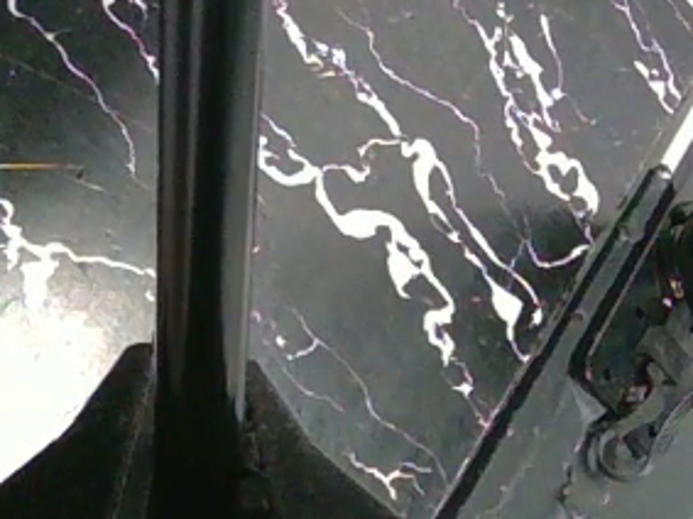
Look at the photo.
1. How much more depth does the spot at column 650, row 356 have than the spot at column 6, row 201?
It's 18.4 cm deeper.
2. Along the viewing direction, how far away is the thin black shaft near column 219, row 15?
Approximately 9.1 cm.
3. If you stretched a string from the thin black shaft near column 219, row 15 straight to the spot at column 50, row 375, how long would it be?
That's roughly 27.9 cm.
